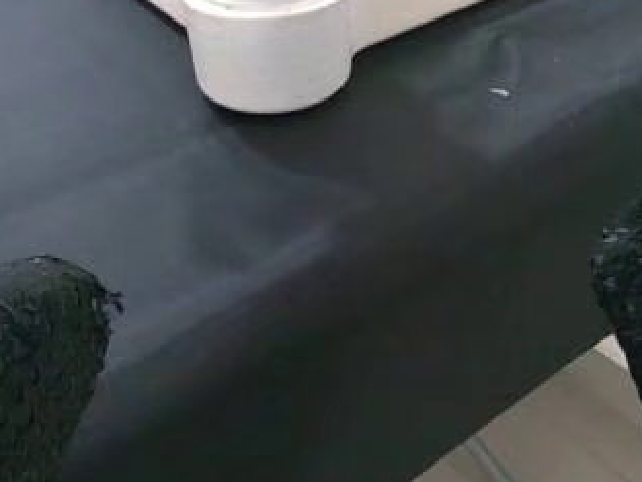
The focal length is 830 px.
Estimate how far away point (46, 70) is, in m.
0.295
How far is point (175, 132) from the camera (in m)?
0.260
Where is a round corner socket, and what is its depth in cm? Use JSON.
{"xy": [265, 56], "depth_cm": 24.7}
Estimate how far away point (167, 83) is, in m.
0.284
